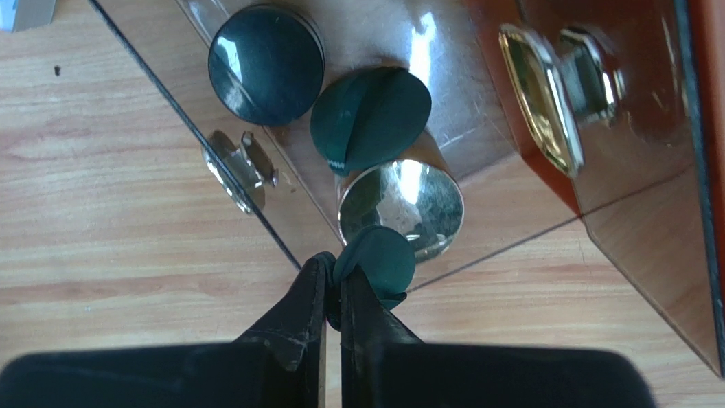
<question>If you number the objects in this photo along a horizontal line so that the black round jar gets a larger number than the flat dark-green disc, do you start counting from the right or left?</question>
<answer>right</answer>
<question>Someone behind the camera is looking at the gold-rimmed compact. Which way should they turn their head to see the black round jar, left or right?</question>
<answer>left</answer>
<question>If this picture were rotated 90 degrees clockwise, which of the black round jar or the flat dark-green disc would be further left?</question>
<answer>the flat dark-green disc</answer>
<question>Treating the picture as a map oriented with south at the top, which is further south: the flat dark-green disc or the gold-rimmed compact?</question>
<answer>the gold-rimmed compact</answer>
